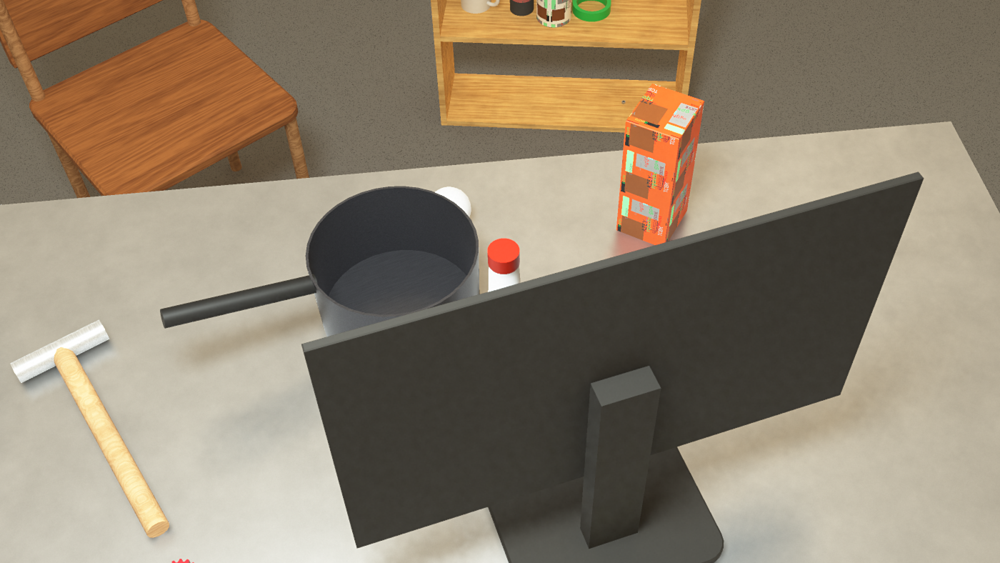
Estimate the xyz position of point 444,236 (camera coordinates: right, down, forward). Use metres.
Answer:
(-0.069, -0.056, 1.382)

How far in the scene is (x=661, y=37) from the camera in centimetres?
270.0

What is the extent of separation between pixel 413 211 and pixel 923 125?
738 mm

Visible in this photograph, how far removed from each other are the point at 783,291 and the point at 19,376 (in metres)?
0.880

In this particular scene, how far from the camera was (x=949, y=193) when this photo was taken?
1472mm

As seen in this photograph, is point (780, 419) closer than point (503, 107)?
Yes

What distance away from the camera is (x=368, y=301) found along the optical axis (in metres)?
1.372

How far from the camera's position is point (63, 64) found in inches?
123.79

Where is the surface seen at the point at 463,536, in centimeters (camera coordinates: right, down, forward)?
(-3.9, 27.0, 117.3)

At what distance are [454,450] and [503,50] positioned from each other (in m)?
2.317

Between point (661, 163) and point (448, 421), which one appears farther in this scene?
point (661, 163)

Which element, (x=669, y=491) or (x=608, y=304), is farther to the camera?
(x=669, y=491)

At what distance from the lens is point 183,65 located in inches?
95.06

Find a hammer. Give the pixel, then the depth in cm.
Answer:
(96, 417), 124.8 cm

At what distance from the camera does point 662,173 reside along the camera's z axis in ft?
4.351

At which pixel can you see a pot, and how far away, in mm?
(370,263), 1412 mm

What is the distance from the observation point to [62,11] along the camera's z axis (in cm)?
227.5

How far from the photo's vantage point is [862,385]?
50.50 inches

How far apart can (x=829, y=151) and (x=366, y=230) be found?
25.53 inches
